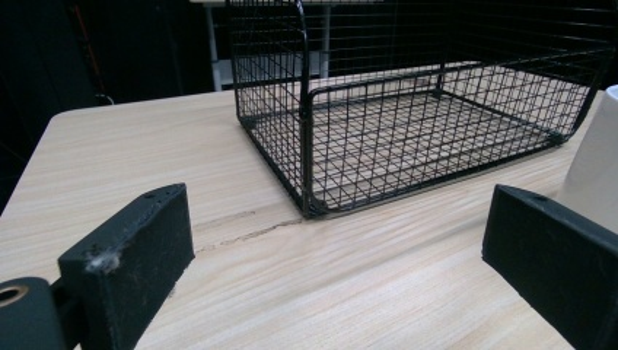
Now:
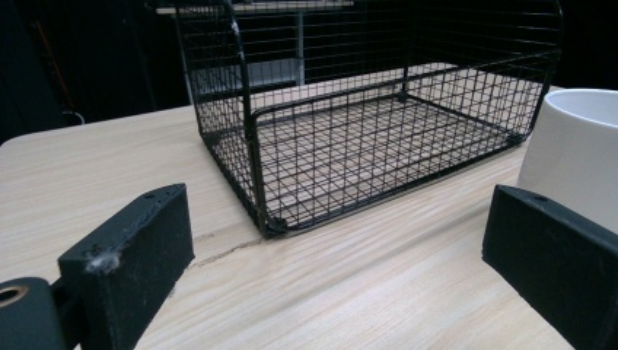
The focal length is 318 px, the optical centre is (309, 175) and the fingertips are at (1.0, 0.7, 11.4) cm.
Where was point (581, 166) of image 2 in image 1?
out of view
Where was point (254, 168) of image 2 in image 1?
[304, 147]
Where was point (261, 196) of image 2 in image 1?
[309, 175]
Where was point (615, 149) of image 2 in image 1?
out of view
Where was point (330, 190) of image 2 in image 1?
[370, 176]
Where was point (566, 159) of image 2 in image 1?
out of view
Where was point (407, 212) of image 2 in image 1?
[446, 202]
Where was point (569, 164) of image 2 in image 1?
out of view
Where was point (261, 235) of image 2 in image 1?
[302, 215]
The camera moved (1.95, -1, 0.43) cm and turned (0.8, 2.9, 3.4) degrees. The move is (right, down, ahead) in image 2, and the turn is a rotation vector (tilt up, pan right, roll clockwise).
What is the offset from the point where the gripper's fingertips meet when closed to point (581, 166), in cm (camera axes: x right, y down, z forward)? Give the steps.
Same point in image 1: out of view, so can't triangulate
Depth by eye ≈ 15.9 cm
Right of the camera ≈ 13.8 cm
Down from the camera ≈ -0.5 cm
From the fingertips = (right, down, depth) - fingertips = (13.8, -0.5, 15.9) - (1.0, 0.7, 11.4) = (12.8, -1.2, 4.5) cm
If I closed now, would that point be between the fingertips? no
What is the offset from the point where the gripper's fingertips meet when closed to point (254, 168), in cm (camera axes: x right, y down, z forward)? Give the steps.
Same point in image 1: (304, 147)
Lens distortion: small
Corrected for the turn = (304, 147) rotated by (-0.8, -2.9, -3.4) degrees = (286, 152)
Shift in x = 286 - 254 = 32 px
Pixels from centre = 286 - 309 = -23 px
Depth = (focal length * move right - pixels from centre * move ahead) / shift = (318 * 1.95 - (-23) * 0.43) / 32 = (620.1 - (-9.89)) / 32 = 629.99 / 32 = 19.7 cm
Right of the camera = (x - centre x) * depth / focal length = (254 - 309) * 19.7 / 318 = -3.4 cm
Down from the camera = (y - centre y) * depth / focal length = (168 - 175) * 19.7 / 318 = -0.4 cm
From the fingertips = (right, down, depth) - fingertips = (-3.4, -0.4, 19.7) - (1.0, 0.7, 11.4) = (-4.4, -1.1, 8.3) cm
If I closed now, would that point be between the fingertips? no
